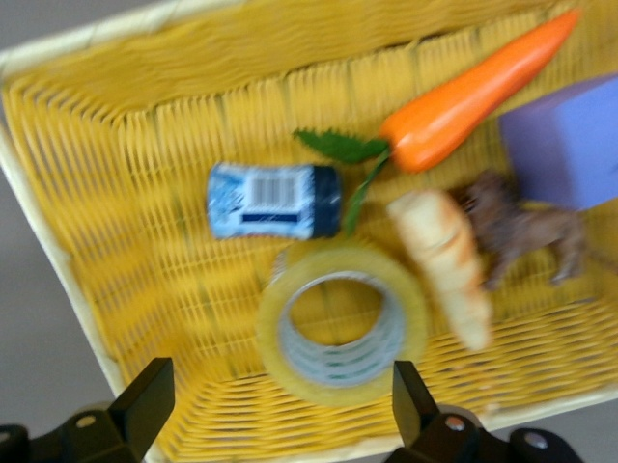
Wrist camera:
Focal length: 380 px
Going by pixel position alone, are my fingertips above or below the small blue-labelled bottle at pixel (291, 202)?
below
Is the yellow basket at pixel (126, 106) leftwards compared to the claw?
yep
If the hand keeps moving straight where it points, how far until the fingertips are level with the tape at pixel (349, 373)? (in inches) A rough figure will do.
4 in
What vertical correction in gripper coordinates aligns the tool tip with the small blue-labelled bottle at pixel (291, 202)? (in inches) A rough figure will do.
up: 3 in
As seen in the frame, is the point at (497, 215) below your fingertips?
nope
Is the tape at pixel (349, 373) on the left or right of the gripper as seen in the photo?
right
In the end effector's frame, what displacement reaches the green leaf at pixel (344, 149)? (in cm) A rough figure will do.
right: 3 cm, then up: 10 cm, then forward: 8 cm
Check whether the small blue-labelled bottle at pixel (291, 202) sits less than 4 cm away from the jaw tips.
nope
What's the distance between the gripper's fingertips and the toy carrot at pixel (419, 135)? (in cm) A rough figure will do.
15 cm
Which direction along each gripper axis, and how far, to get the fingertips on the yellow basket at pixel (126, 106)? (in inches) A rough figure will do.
left: 4 in, then up: 5 in, then forward: 3 in
